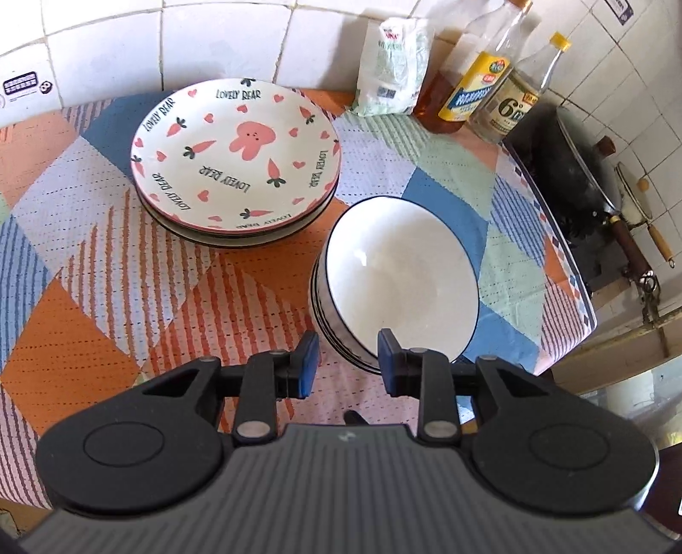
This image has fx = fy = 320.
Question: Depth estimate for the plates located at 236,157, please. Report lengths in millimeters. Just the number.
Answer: 307

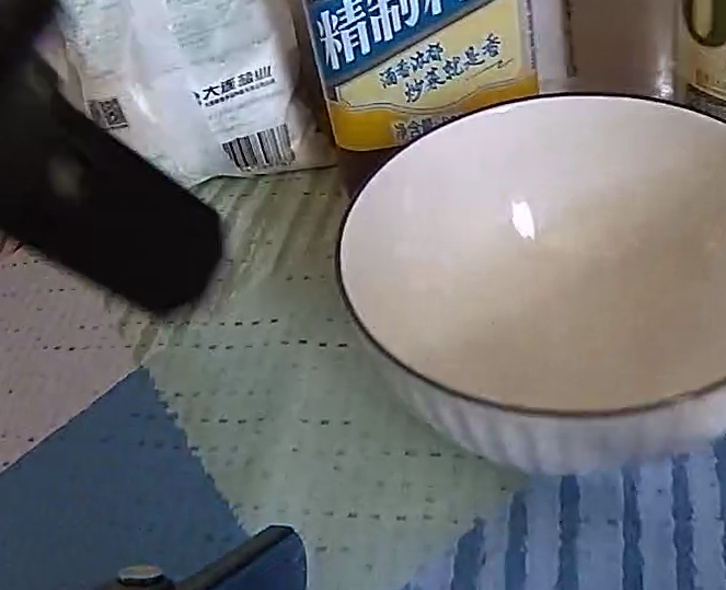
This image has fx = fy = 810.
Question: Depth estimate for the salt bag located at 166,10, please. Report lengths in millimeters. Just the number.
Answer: 287

